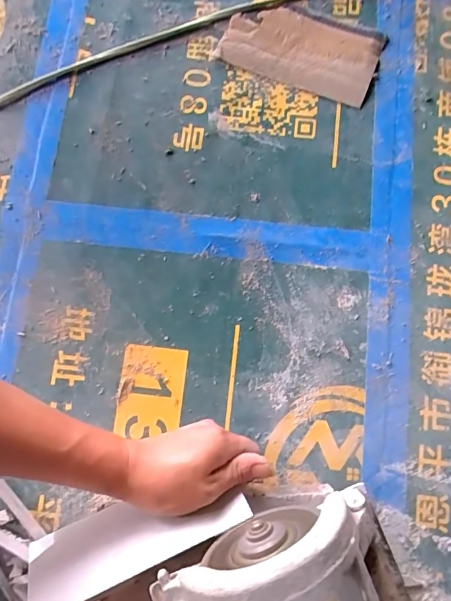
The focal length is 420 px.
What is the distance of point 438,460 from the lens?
42.1 centimetres

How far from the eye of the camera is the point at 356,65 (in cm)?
50.5

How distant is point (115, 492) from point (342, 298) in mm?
291

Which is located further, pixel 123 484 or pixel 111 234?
pixel 111 234

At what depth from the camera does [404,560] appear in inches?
15.98

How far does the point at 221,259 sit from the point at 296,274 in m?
0.085

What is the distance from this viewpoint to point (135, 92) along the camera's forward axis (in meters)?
0.496

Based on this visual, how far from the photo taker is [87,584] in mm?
306

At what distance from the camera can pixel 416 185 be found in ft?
1.574

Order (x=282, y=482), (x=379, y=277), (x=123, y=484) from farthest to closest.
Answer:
(x=379, y=277) > (x=282, y=482) > (x=123, y=484)

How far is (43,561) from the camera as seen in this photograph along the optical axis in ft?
1.062

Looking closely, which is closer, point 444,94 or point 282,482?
point 282,482

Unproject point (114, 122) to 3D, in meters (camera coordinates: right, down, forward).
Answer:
(-0.130, -0.207, 0.485)

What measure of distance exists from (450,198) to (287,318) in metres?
0.234

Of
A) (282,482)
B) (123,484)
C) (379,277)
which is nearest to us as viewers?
(123,484)

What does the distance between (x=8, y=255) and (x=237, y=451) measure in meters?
0.321

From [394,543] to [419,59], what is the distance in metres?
0.547

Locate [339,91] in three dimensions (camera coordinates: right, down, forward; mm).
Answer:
(136, -249, 499)

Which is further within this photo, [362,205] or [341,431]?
[362,205]

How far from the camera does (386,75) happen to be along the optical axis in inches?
19.81

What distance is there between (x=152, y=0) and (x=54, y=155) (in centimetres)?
23.8

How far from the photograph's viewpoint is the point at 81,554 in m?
0.326

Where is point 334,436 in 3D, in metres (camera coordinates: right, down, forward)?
(0.112, 0.139, 0.424)
